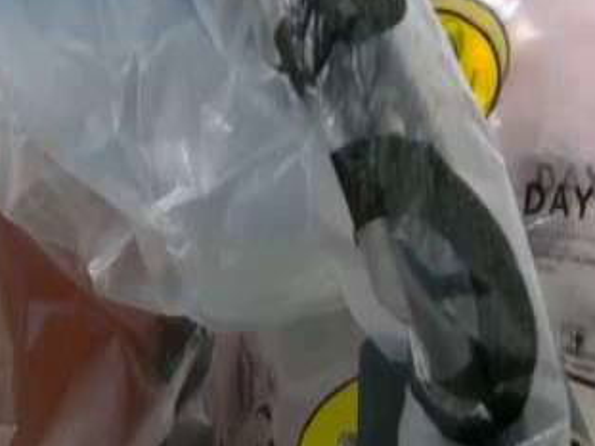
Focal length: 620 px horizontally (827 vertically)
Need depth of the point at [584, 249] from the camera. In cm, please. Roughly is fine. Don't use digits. Thirty-one centimetres
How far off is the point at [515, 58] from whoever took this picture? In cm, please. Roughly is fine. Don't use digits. Thirty-two centimetres
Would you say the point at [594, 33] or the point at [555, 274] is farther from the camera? The point at [555, 274]
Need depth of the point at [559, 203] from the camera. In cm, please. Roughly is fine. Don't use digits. Thirty-two centimetres
